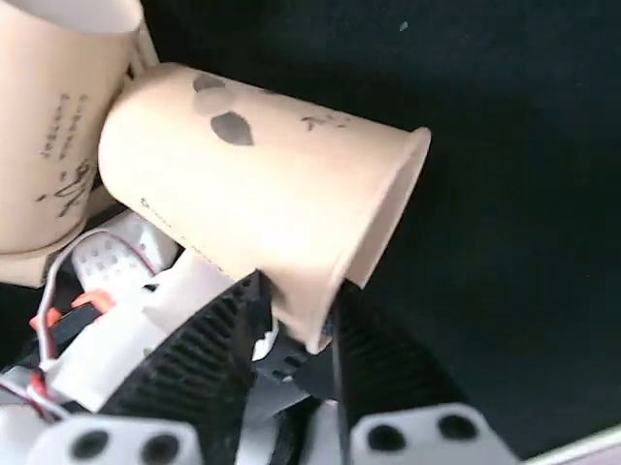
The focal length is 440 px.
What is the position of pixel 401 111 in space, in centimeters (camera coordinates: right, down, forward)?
(3.3, -4.0, 15.3)

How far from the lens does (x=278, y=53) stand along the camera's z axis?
5.97 inches

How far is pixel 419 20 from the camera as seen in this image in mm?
132

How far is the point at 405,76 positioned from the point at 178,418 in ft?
0.387

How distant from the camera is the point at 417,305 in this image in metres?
0.199

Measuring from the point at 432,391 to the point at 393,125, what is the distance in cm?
9.8

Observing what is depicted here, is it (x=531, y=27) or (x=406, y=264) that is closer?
(x=531, y=27)

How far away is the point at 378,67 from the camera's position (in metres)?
0.144

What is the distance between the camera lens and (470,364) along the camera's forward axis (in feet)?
0.696

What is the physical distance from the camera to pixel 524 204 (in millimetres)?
159

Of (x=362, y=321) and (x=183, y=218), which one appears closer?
(x=362, y=321)

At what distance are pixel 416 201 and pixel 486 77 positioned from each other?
52mm

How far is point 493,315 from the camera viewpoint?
0.191m

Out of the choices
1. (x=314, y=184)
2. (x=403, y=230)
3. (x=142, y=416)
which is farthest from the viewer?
(x=403, y=230)

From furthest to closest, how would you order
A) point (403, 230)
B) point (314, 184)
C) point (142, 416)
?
point (403, 230) > point (314, 184) > point (142, 416)

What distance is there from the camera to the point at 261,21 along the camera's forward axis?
14.6 cm

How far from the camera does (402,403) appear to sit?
8.7 centimetres

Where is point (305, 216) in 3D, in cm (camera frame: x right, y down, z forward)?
(0.0, -0.3, 12.2)

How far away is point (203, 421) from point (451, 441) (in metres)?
0.046

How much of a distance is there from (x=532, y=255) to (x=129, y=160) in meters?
0.153

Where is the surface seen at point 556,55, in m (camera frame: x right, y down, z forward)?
(0.072, -0.049, 0.127)

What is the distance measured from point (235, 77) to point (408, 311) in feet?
0.414

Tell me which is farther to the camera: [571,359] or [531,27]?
[571,359]
